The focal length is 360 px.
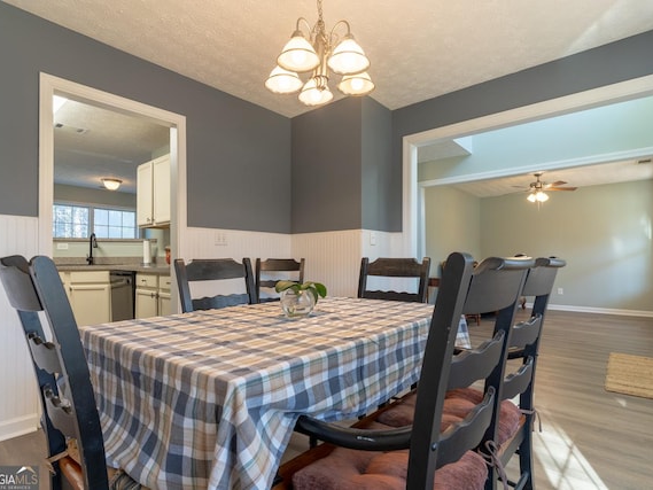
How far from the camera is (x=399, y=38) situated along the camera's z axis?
91.9 inches

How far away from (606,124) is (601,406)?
10.0ft

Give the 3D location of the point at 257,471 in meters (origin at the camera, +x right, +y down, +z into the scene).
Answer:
(-0.13, 0.42, 0.67)

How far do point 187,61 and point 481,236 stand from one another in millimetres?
7274

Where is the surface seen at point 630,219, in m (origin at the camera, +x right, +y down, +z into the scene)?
(5.42, -0.45, 6.28)

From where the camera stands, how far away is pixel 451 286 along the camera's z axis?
1.97 feet

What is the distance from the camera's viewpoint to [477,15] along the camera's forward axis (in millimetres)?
2102

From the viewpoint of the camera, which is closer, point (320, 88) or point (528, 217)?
point (320, 88)

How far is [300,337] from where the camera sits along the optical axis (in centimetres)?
105

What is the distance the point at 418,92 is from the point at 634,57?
145 cm

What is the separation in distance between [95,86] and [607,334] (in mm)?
6002

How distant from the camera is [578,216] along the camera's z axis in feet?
22.4

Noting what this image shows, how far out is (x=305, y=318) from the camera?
1.39 meters

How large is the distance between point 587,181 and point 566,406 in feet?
18.3

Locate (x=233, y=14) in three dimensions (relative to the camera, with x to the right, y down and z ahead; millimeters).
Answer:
(-539, -1343, 2104)

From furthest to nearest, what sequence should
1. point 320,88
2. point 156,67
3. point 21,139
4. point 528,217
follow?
point 528,217, point 156,67, point 21,139, point 320,88

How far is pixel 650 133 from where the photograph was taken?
3.57 m

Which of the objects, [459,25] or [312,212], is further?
[312,212]

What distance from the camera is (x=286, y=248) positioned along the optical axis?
3.70 m

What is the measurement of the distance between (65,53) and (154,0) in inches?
28.9

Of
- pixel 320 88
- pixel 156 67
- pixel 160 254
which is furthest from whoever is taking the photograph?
pixel 160 254

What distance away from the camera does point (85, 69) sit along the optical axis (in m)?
2.35

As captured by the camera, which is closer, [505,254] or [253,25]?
[253,25]
